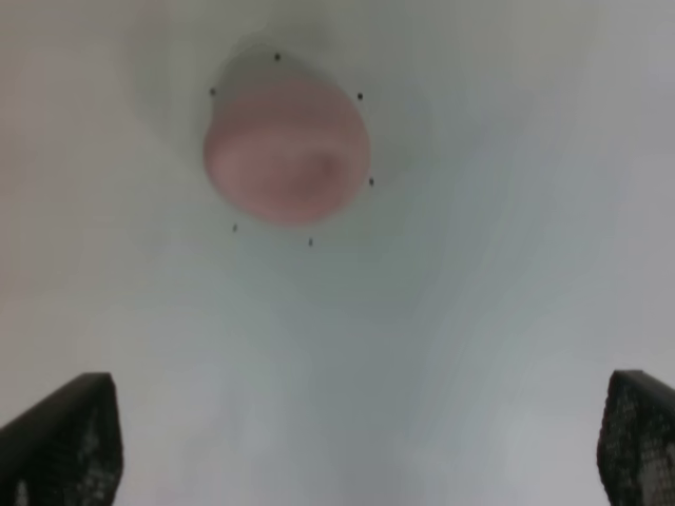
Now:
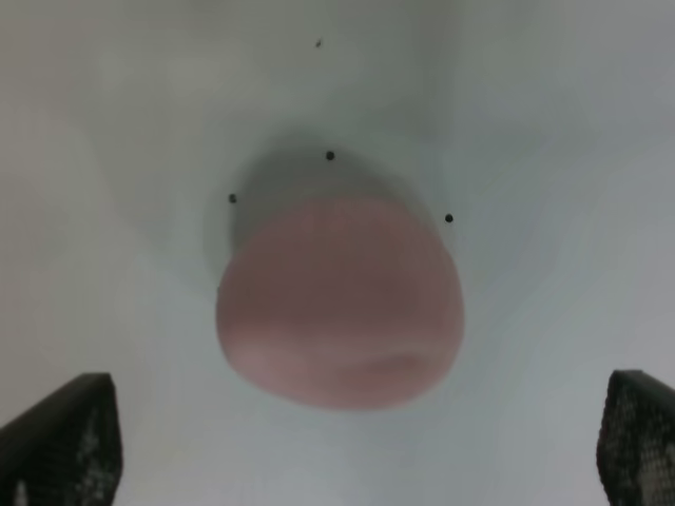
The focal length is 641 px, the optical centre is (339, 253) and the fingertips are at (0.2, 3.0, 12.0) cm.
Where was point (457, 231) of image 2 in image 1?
[366, 104]
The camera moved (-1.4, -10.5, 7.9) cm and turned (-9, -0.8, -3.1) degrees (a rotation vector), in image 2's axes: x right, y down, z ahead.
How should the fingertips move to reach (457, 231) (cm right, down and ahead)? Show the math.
Match in image 1: (366, 104)
Lens distortion: small
Without the rotation = (366, 104) rotated by (9, 0.8, 3.1) degrees = (388, -5)
Shift in y = -5 − 231 = -236 px
Pixels from centre = -5 − 253 = -258 px
Depth = (focal length × move down − pixels from centre × move ahead) ÷ shift = (641 × (-10.5) − (-258) × 7.9) ÷ (-236) = (-6730.5 − (-2038.2)) ÷ (-236) = -4692.3 ÷ (-236) = 19.9 cm
Right of the camera = (x − centre x) × depth ÷ focal length = (457 − 339) × 19.9 ÷ 641 = 3.7 cm
Down from the camera = (y − centre y) × depth ÷ focal length = (231 − 253) × 19.9 ÷ 641 = -0.7 cm
From the fingertips = (right, down, depth) − fingertips = (3.7, -0.7, 19.9) − (0.2, 3.0, 12.0) = (3.5, -3.7, 7.9) cm
Would closing now pinch that exact spot? no
